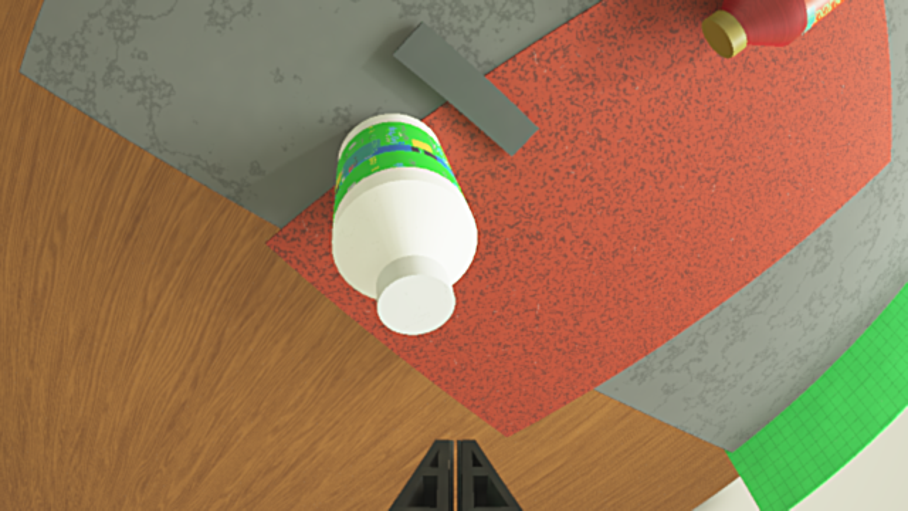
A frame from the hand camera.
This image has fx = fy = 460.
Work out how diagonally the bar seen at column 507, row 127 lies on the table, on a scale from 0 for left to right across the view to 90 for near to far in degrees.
43 deg
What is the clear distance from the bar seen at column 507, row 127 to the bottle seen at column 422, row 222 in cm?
2.1 centimetres
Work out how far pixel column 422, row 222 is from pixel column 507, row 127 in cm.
12.5 centimetres
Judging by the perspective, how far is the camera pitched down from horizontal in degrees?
54 deg
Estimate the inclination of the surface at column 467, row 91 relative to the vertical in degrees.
90 deg
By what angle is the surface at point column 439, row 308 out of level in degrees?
0 deg
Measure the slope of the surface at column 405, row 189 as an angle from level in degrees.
53 deg
